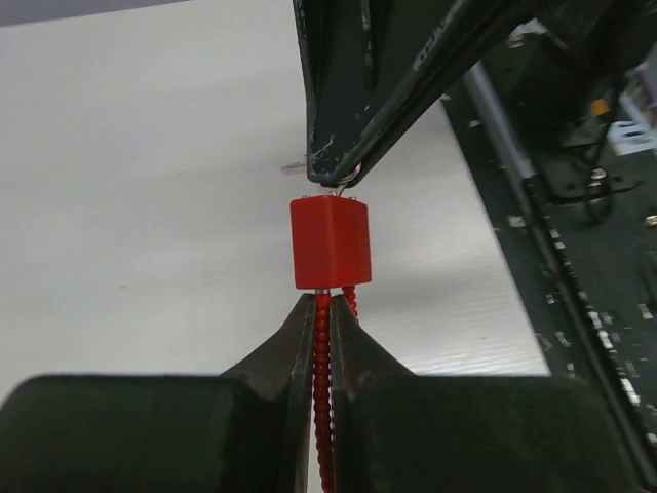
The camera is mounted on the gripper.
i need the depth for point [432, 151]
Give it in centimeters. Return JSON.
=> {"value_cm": 35.5}
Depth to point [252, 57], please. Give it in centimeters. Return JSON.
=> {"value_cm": 42.3}
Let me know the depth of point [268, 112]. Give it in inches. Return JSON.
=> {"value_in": 15.1}
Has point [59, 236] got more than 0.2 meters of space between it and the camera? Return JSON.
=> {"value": true}
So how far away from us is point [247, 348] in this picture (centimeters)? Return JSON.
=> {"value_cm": 28.1}
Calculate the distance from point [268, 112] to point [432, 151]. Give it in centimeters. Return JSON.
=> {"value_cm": 16.0}
